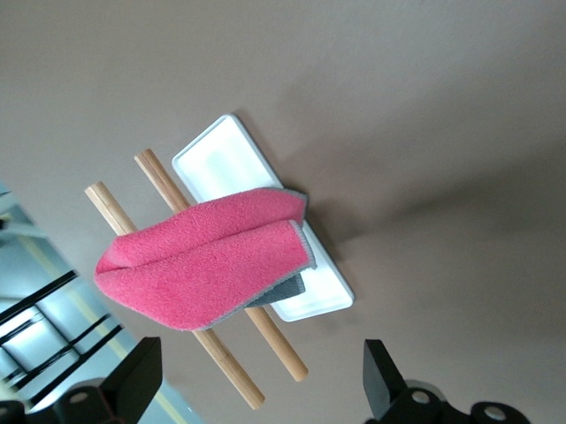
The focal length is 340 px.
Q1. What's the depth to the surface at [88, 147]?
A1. 44.4 centimeters

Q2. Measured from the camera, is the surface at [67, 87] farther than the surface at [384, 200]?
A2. Yes

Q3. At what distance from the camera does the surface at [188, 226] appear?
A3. 26.5 centimeters

